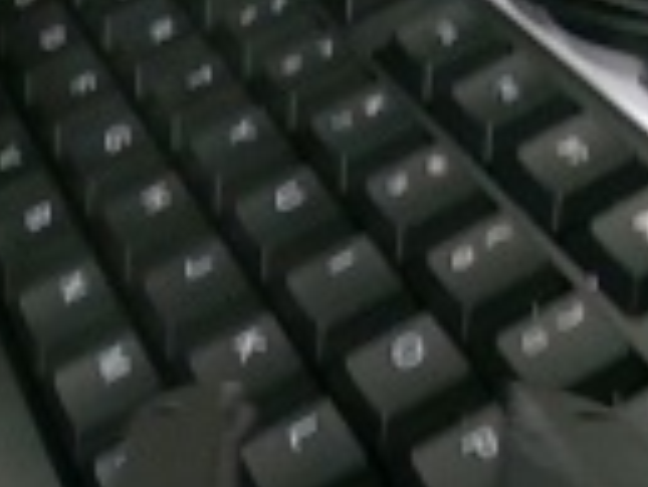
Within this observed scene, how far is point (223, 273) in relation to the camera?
0.172m

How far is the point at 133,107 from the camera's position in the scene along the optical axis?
21.2 centimetres

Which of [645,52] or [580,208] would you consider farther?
[645,52]

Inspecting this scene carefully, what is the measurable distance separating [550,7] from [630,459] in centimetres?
15.3

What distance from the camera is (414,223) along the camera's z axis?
6.71 inches

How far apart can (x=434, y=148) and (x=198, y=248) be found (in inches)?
1.62

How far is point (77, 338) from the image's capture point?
16.9cm

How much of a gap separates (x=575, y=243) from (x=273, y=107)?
64 mm

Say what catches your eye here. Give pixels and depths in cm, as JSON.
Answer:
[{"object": "keys", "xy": [253, 213], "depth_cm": 17.9}]

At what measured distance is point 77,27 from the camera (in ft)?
0.764

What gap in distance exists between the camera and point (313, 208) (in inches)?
6.97

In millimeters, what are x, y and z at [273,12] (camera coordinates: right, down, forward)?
(-10, -43, 213)

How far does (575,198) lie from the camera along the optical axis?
0.168 meters

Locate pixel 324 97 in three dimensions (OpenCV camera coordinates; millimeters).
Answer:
(0, -25, 197)

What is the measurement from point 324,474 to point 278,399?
0.015 metres

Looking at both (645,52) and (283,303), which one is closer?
(283,303)

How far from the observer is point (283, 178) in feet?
0.600
